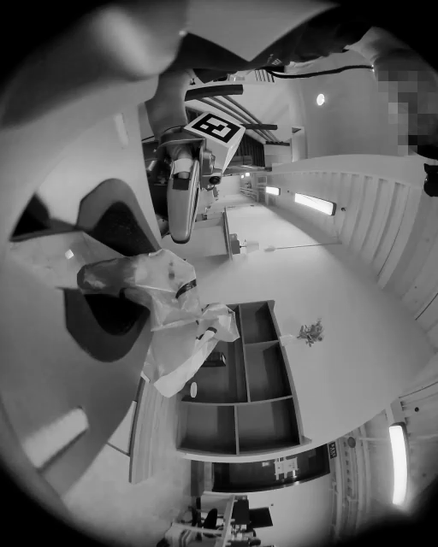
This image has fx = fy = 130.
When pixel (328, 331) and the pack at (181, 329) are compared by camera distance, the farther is pixel (328, 331).
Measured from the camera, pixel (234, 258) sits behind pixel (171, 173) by 1.55 m.
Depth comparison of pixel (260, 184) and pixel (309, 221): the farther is pixel (260, 184).
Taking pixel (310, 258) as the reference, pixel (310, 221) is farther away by 0.84 m.
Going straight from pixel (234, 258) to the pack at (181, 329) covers 1.61 m.
